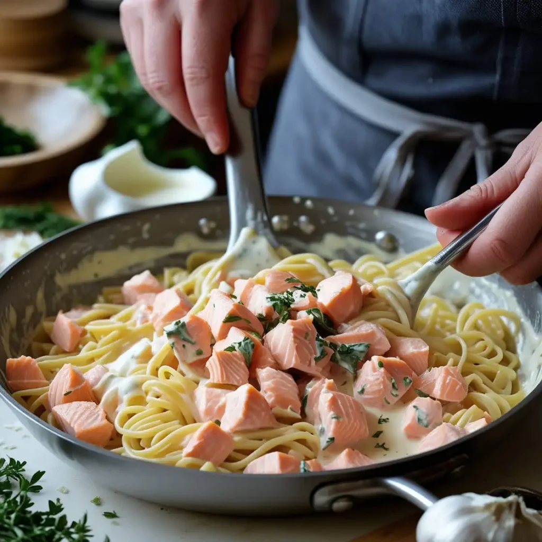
The range from the camera to the apron strap at column 407, row 133 is 31.5 in.
The picture puts the salmon chunk at column 228, row 316 at a depth of 25.1 in.
